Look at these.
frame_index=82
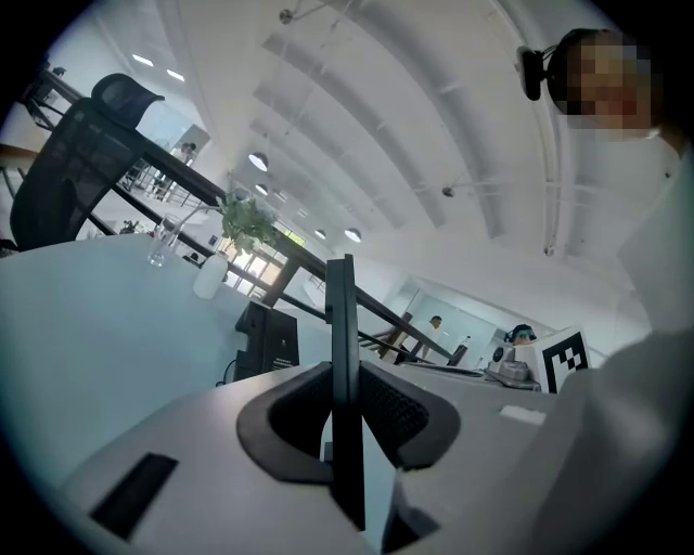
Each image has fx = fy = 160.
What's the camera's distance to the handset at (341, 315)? 0.4 feet
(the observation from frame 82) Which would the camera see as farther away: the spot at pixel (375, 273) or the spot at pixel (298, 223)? The spot at pixel (298, 223)
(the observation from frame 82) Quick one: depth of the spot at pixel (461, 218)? 9.7 feet
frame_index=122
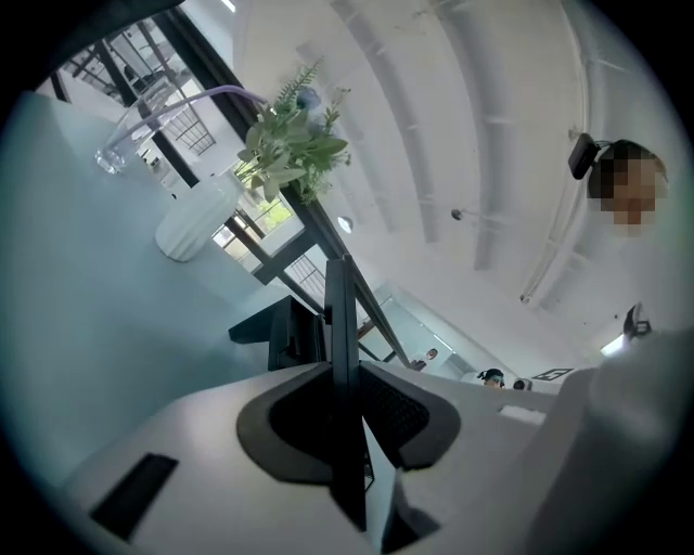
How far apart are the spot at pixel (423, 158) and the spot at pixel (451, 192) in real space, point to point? 2.7 feet
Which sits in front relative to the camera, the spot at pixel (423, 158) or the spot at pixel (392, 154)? The spot at pixel (423, 158)
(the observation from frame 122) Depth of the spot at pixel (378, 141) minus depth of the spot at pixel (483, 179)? 3.7 feet
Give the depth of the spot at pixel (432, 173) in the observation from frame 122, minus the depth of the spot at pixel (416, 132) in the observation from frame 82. 1.8 feet
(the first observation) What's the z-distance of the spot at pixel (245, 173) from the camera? 15.8 feet
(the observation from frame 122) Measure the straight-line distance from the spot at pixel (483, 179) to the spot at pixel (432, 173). 3.4 feet
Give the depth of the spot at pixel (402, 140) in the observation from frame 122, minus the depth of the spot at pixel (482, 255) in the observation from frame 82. -1.4 feet
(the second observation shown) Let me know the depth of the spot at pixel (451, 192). 8.2 feet
